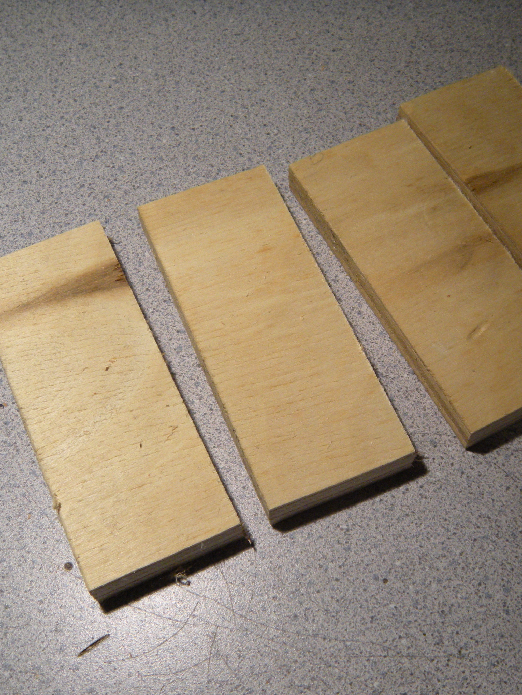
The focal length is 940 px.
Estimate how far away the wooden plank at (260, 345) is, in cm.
30.3
